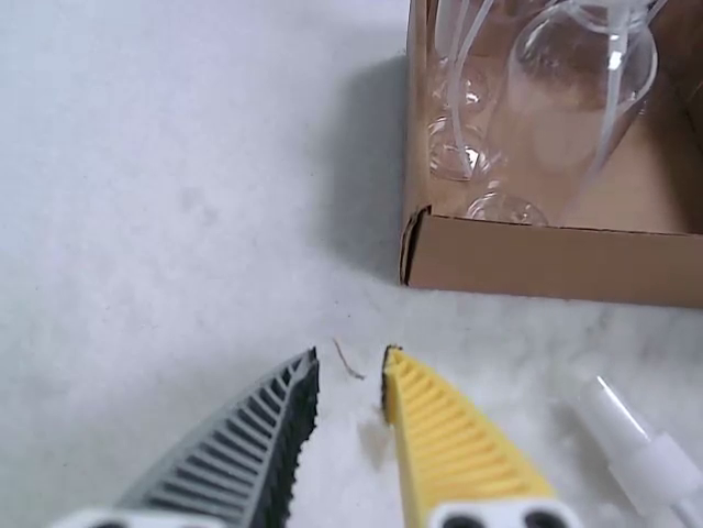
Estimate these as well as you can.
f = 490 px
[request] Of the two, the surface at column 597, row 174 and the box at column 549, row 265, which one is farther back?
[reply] the surface at column 597, row 174
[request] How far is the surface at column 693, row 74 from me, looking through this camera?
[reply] 26.3 cm
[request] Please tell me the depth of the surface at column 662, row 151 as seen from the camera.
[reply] 25.1 cm
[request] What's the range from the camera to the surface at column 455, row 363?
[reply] 18.9 cm
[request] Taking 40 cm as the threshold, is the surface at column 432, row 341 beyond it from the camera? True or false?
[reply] false
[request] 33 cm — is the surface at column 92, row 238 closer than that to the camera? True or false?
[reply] true
